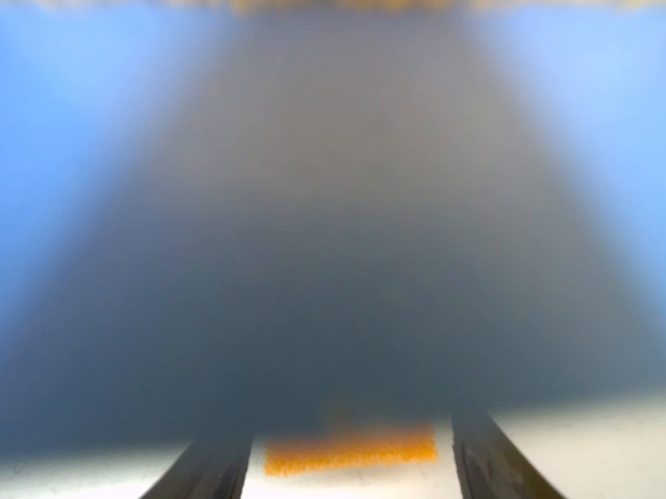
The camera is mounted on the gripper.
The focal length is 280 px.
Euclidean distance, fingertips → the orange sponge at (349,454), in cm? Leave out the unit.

5.4

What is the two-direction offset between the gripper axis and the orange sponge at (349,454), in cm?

0.2 left and 5.2 down

